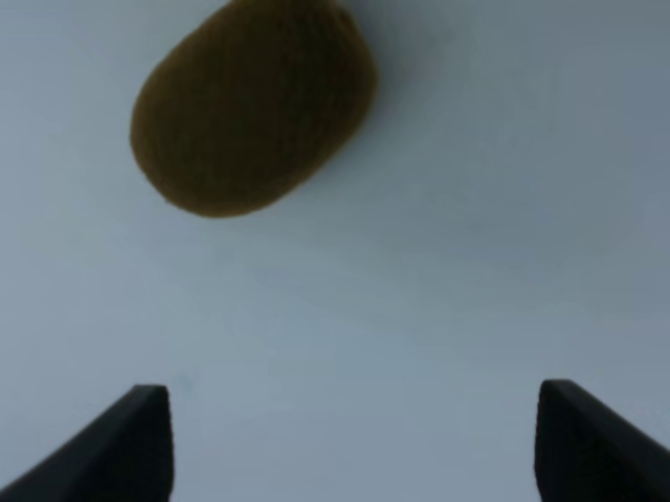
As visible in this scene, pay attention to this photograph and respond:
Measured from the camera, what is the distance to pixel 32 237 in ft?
0.791

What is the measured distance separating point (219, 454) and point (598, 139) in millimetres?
181

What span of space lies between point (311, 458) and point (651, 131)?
0.168m

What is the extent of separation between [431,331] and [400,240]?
35 mm

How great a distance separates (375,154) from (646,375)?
0.401 feet

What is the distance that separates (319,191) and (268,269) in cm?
3.5

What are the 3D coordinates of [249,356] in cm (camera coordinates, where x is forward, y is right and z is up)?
(24.1, -3.3, -3.9)

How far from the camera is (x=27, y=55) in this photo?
22.8 centimetres

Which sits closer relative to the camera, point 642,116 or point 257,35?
point 257,35

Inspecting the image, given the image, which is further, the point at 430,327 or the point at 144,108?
the point at 430,327

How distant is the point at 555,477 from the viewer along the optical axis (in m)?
0.112

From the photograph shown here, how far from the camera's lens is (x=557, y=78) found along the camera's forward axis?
21.3 cm

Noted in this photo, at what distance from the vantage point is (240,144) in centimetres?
18.2

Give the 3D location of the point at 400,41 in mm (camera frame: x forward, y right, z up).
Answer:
(216, 21, 72)

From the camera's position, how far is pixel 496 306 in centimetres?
22.7

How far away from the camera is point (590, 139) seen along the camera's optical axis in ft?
0.703

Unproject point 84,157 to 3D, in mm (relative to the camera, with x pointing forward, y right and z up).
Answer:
(233, -92, 35)

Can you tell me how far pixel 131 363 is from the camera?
247 millimetres

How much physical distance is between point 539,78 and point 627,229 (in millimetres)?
59

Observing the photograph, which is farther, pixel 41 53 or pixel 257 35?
pixel 41 53

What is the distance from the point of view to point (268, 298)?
0.775ft
